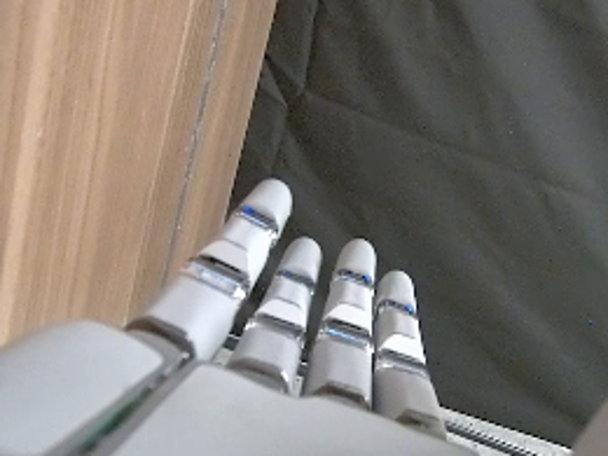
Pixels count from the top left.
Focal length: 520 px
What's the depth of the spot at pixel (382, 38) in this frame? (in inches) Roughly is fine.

Roughly 29 in.

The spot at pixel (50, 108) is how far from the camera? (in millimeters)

Its depth is about 256 mm.

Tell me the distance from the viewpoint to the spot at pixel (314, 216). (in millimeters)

About 790 mm from the camera.

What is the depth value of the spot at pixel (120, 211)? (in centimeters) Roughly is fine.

Roughly 36 cm from the viewpoint.

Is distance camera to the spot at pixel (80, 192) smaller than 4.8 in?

no

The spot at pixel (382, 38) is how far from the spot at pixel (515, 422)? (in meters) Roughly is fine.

Close to 0.62 m.

